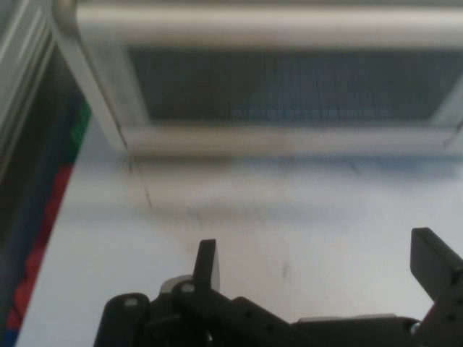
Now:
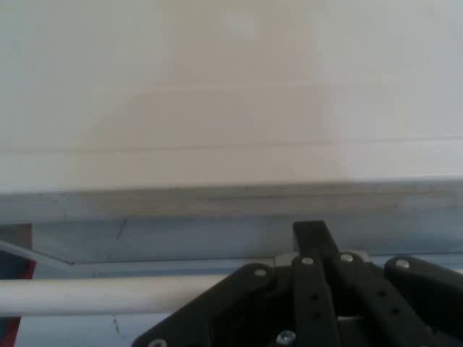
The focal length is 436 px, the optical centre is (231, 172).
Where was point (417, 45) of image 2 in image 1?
out of view
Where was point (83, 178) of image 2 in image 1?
out of view
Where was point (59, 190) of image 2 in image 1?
out of view
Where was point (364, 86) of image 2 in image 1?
out of view
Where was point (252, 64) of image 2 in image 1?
out of view
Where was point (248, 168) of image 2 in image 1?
out of view
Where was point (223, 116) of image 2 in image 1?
out of view
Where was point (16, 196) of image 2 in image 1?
out of view
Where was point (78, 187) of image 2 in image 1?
out of view
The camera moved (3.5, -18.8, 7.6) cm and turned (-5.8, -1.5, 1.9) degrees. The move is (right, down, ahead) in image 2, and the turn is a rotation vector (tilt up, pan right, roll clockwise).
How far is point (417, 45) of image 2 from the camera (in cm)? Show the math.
Same point in image 1: out of view, so can't triangulate
Depth ≈ 22.7 cm
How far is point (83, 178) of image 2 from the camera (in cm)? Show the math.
Same point in image 1: out of view, so can't triangulate
Depth ≈ 21.0 cm
